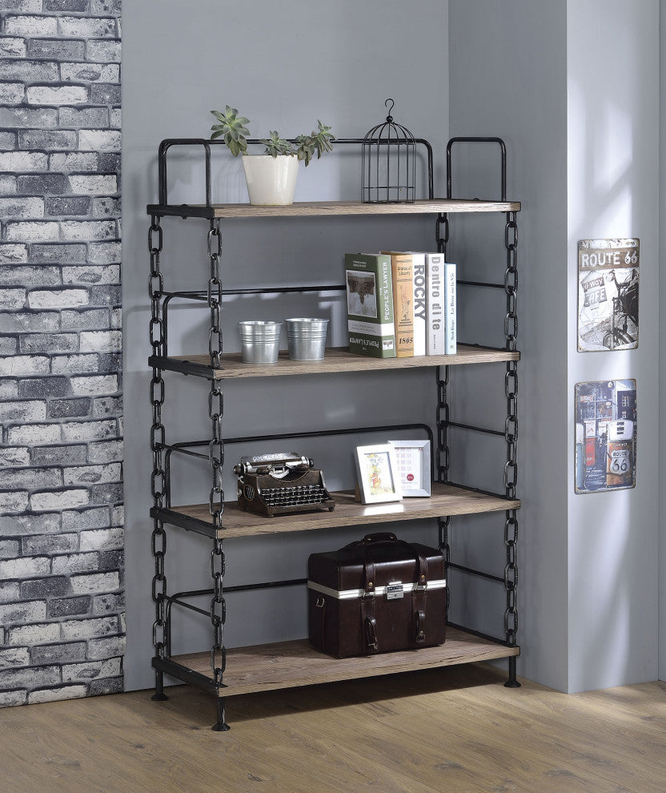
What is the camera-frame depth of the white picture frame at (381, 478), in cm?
605.1
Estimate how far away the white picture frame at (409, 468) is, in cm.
619.7
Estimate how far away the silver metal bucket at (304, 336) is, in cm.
574.6
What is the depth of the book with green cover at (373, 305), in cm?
584.9
